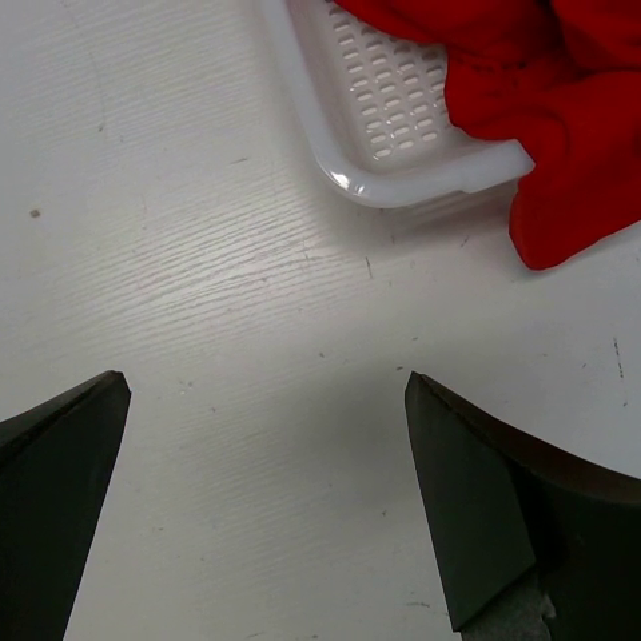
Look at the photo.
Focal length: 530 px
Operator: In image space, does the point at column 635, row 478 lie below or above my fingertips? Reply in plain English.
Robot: In the image, the point at column 635, row 478 is below the fingertips.
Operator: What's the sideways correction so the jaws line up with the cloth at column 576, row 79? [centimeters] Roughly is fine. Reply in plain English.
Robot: The lateral offset of the cloth at column 576, row 79 from the gripper fingertips is 15 centimeters to the right.
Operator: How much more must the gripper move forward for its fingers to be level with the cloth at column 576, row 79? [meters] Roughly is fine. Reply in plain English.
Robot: The approach depth from the fingertips to the cloth at column 576, row 79 is about 0.18 meters.
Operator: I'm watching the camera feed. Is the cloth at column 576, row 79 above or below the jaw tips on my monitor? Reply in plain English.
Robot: In the shot, the cloth at column 576, row 79 is above the jaw tips.
